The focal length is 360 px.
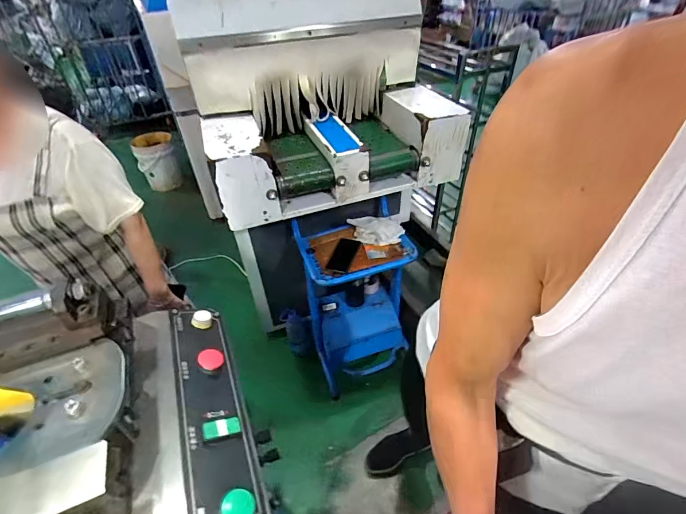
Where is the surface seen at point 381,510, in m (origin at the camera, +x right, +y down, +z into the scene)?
(0.122, 0.810, 1.161)

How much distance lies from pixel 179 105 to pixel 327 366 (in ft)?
5.280

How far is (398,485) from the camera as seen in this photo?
121.7 cm

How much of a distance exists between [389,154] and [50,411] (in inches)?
35.24

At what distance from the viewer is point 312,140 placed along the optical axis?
110.8 cm

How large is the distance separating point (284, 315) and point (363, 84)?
3.038 ft

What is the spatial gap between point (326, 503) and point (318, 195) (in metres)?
1.001

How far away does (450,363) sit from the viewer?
33.7 cm

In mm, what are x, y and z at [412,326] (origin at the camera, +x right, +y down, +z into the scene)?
(291, 291, 1532)

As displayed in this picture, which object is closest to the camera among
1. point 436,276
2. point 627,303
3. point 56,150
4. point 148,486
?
point 627,303

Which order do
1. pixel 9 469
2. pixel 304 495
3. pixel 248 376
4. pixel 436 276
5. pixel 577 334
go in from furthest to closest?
1. pixel 436 276
2. pixel 248 376
3. pixel 304 495
4. pixel 9 469
5. pixel 577 334

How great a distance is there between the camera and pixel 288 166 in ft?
3.240

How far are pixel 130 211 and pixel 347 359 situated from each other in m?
0.967

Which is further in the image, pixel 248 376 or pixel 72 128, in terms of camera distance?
pixel 248 376

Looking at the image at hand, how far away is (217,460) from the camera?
50.1 centimetres

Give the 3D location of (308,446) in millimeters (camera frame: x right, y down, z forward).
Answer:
(-129, 706, 1356)

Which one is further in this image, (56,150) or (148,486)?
(56,150)

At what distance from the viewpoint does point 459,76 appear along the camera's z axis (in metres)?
1.582

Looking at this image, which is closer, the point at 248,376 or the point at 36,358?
the point at 36,358

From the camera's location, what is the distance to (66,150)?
0.776 metres

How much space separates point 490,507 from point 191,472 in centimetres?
36.8

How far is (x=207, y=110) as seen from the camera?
3.388ft

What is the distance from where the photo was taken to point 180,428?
0.519 meters
